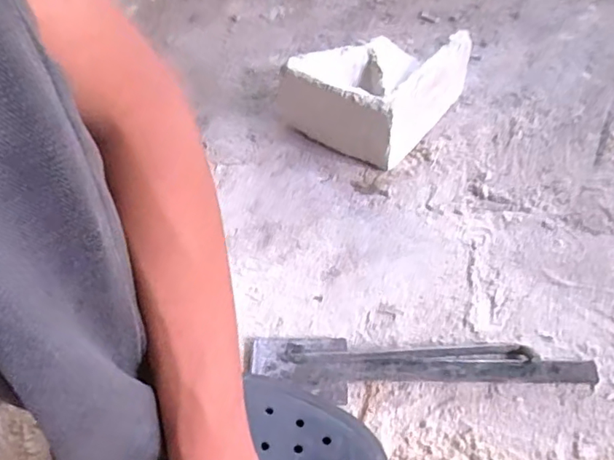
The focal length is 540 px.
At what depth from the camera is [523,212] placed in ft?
2.146

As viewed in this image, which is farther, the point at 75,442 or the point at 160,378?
the point at 160,378

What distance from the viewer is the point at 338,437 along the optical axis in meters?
0.439

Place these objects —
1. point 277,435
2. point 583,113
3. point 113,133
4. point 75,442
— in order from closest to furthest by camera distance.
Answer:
point 75,442, point 113,133, point 277,435, point 583,113

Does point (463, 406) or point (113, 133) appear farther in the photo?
point (463, 406)

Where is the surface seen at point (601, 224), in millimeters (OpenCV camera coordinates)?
(342, -6, 640)

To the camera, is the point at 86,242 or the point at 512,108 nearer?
the point at 86,242

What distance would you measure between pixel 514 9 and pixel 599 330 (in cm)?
60.1

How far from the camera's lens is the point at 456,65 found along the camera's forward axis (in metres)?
0.728

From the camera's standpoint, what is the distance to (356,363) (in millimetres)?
523

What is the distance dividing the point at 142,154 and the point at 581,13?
0.903m

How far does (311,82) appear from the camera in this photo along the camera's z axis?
2.205 feet

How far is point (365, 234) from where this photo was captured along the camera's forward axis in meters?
0.636

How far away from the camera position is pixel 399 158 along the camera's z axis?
70.2 centimetres

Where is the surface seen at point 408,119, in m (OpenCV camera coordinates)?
(0.123, -0.134, 0.663)

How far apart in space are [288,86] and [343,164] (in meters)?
0.123

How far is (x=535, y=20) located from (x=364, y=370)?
2.318 feet

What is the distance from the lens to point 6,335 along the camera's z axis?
0.182m

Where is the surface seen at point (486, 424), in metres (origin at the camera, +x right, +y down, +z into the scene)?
(0.166, 0.180, 0.507)

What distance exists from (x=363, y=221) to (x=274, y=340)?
188 mm

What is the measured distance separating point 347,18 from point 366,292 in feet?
1.894

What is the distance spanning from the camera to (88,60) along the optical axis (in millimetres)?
263

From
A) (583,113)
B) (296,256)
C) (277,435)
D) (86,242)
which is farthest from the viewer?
(583,113)
